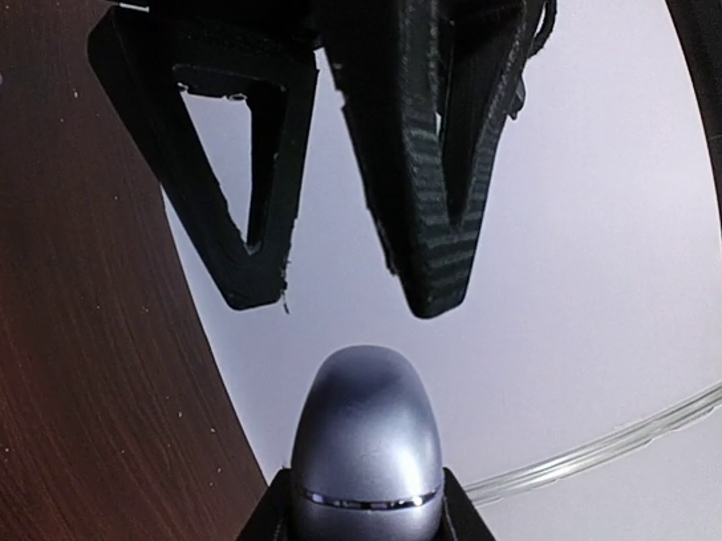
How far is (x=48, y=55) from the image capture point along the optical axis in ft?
1.235

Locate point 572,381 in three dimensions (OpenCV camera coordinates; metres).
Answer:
(0.372, 0.197, 0.718)

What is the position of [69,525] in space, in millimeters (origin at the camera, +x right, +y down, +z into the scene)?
(-232, 208, 269)

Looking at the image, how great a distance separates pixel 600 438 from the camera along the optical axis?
0.743 m

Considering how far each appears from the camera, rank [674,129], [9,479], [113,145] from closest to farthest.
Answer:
[9,479] < [113,145] < [674,129]

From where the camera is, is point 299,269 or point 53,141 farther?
point 299,269

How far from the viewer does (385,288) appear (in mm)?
687

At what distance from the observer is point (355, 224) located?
0.669 m

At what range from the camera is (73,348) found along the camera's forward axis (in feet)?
1.162

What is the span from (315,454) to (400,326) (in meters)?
0.636

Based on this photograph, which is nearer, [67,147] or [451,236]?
[451,236]

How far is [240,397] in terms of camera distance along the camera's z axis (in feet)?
2.329

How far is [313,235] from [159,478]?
0.402 m

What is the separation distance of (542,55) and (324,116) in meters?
0.357

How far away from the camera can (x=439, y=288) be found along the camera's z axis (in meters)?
0.074

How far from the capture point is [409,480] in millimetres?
66

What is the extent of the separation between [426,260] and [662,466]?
2.835ft
